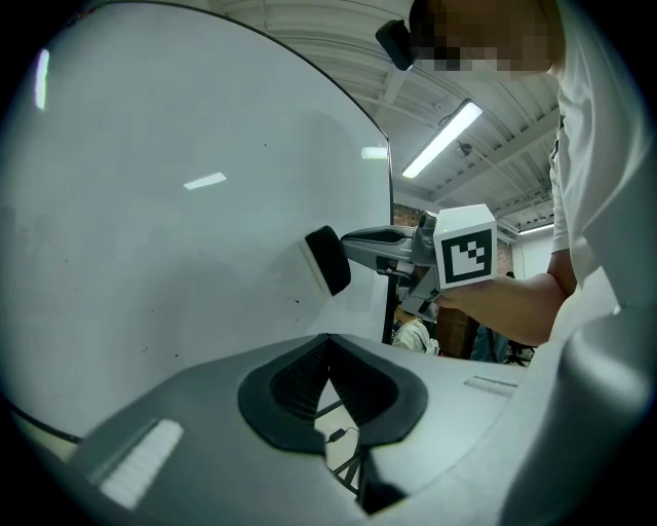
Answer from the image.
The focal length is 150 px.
shallower of point [457, 179] and point [408, 230]: point [408, 230]
farthest of point [287, 216] and point [216, 299]: point [287, 216]
further back: point [244, 201] or point [336, 304]: point [336, 304]
camera range to point [194, 181] (millimeters): 145
estimated 3D distance, point [457, 179] to point [408, 230] (millimeters): 3107
